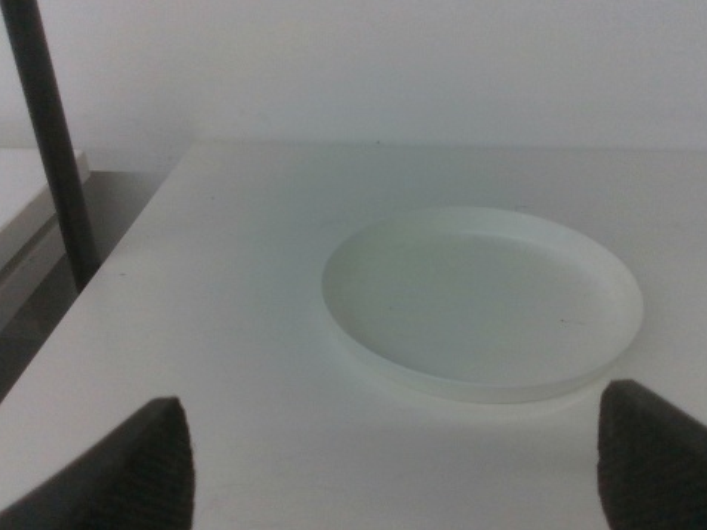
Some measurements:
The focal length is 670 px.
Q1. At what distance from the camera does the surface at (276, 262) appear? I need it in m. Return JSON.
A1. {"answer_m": 0.454}

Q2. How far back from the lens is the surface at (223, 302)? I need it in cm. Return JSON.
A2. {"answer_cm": 41.4}

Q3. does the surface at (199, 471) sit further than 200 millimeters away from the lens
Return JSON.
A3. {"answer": true}

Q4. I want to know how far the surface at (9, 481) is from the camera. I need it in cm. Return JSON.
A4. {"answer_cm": 29.8}

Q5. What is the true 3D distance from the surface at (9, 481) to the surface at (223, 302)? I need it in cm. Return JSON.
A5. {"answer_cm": 15.2}

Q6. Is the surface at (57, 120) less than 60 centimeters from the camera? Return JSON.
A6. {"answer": true}

